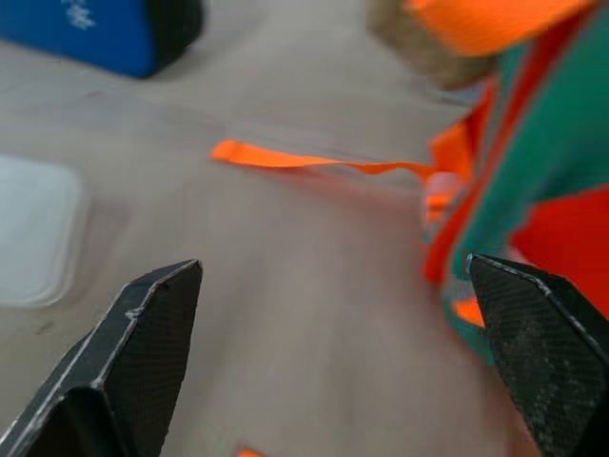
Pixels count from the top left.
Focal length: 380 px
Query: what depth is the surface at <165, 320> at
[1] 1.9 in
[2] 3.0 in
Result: 2
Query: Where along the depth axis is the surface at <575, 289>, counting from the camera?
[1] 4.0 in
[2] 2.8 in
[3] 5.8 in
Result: 2
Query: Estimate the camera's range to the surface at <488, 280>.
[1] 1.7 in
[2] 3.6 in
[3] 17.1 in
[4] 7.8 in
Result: 2
